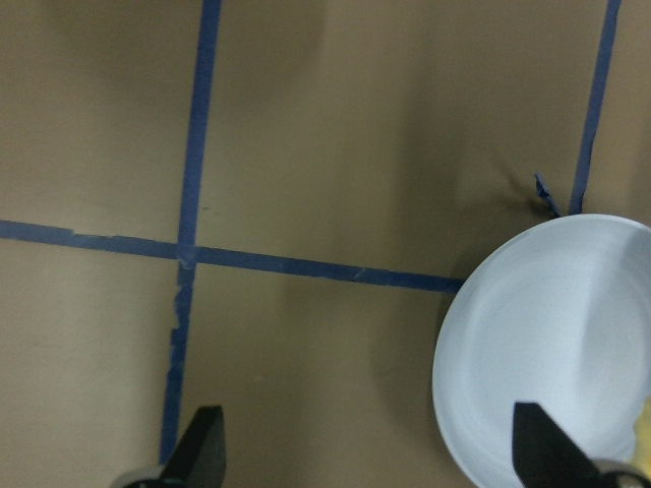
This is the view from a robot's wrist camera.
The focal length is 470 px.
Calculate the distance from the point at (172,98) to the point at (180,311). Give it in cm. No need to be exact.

approximately 12 cm

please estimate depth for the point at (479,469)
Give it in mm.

approximately 304 mm

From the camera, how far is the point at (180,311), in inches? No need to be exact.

approximately 11 in

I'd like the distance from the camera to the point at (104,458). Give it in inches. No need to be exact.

approximately 11 in

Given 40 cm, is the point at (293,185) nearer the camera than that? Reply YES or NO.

YES

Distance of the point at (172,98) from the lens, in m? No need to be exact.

approximately 0.27 m

